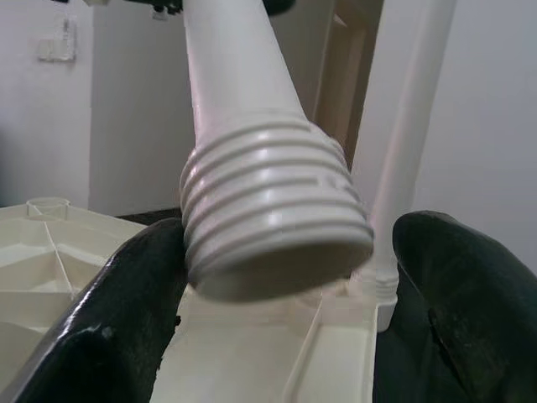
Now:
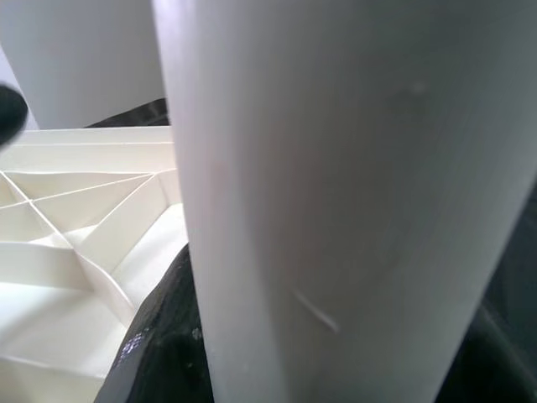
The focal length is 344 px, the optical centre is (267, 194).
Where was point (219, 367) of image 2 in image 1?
out of view
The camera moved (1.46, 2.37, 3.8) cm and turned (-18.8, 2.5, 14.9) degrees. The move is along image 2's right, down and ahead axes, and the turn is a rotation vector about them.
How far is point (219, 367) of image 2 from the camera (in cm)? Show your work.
Match in image 1: out of view, so can't triangulate
Depth by eye ≈ 6.1 cm
